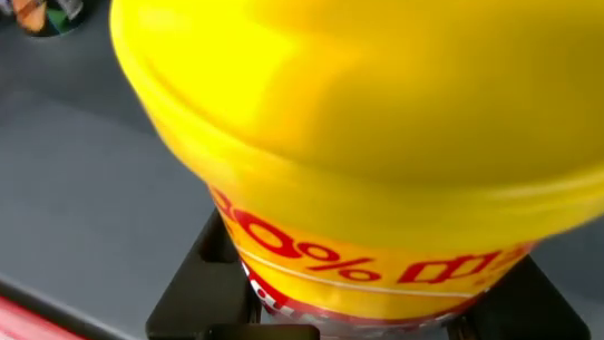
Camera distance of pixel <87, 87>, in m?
approx. 0.336 m

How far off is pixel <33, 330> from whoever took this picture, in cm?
approx. 24.1 cm

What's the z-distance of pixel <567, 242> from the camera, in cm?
approx. 26.3 cm

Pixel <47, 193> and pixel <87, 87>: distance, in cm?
approx. 10.7 cm

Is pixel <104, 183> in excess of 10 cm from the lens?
yes

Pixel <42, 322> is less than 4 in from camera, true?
no

